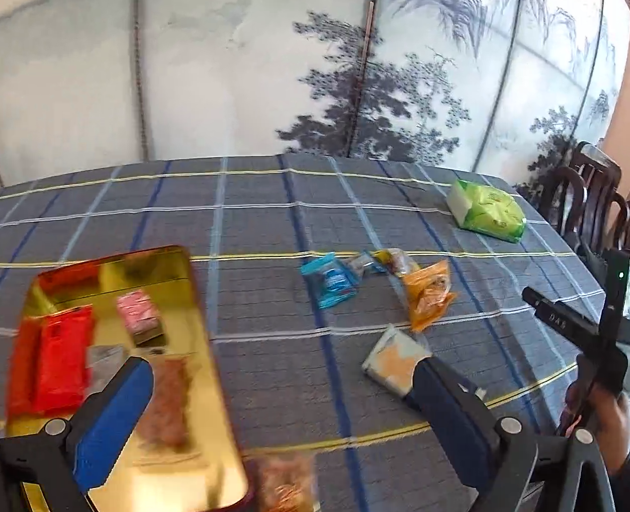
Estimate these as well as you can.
### Going by depth from the camera, is the blue packet at (331, 281) the nearer one relative to the painted folding screen at (236, 55)?
[A] No
[B] Yes
B

### What distance separates the gold tin tray at (205, 462) from the camera?
[A] 111 mm
[B] 68 mm
[C] 183 mm
C

### Compared with the brown snack bar at (168, 407), is the pink packet at (138, 314) closer to the camera?
[A] No
[B] Yes
A

### From this vantage point, how far off is the point at (27, 297)?
[A] 391 mm
[B] 197 mm
B

